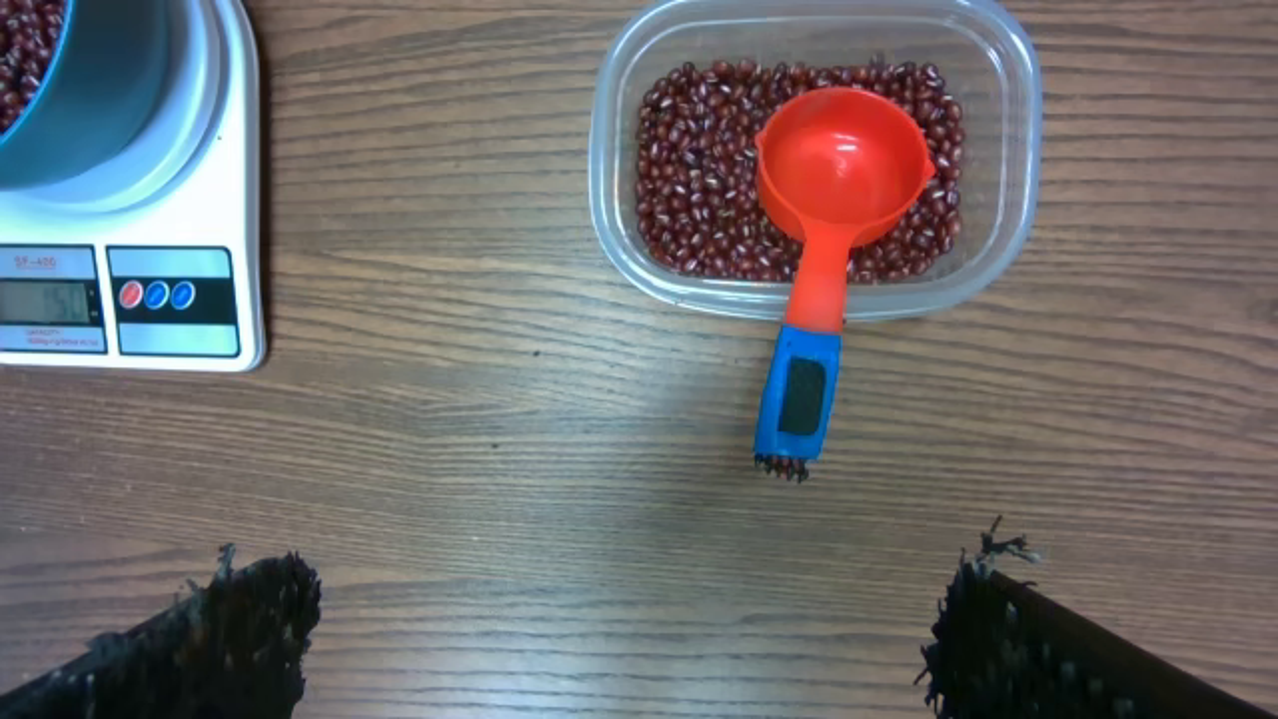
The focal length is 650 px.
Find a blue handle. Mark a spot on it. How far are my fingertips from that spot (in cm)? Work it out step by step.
Where the fingertips would meet: at (632, 595), depth ≈ 9.5 cm
Blue handle: at (795, 406), depth ≈ 22.0 cm
Forward = object depth - fingertip depth = 22.0 - 9.5 = 12.5 cm
Right of the fingertips ≈ 5.5 cm
Down from the fingertips ≈ -1.8 cm
Distance = √(forward² + right² + down²) = √(12.5² + 5.5² + (-1.8)²) = 13.8 cm
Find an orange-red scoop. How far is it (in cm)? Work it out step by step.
Location: (845, 166)
Opposite edges: (760, 165), (880, 237)
Size in the image = √((880 - 760)² + (237 - 165)²) = 140 px
Physical size ≈ 5.5 cm
Depth = focal length · physical size / size in the image = 650 · 5.5 / 140 = 25.5 cm
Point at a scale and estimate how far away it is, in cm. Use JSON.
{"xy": [130, 282], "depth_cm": 32.1}
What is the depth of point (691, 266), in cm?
28.1
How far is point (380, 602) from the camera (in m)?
0.34
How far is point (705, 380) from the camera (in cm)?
31.3
